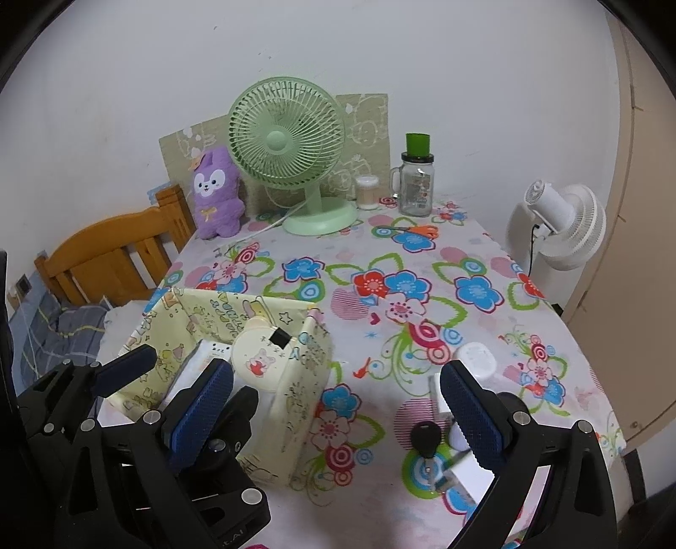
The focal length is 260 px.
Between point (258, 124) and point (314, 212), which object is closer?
point (258, 124)

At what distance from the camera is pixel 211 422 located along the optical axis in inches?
3.29

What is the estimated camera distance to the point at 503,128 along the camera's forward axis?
1.721 feet

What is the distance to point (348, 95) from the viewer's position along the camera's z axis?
19.28 inches

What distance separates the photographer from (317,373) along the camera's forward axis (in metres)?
0.234

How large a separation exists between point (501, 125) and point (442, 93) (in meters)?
0.208

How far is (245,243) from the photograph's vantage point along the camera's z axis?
541 mm

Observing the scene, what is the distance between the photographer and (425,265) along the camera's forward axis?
417 mm

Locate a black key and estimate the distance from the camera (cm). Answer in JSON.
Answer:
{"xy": [427, 439], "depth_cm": 20.9}

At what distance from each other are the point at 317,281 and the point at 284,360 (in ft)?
0.588

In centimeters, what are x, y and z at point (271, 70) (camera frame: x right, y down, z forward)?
(-15.0, -50.7, 43.0)

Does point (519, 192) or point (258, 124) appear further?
point (519, 192)

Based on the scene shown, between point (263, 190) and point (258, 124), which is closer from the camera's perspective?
point (258, 124)

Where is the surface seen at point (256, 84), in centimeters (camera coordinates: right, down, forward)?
(-13.1, -33.6, 31.3)

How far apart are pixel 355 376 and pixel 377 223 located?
366 mm

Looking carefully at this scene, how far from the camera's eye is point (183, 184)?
0.582 meters

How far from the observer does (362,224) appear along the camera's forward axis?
54.5cm

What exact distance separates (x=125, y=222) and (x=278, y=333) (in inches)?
27.83
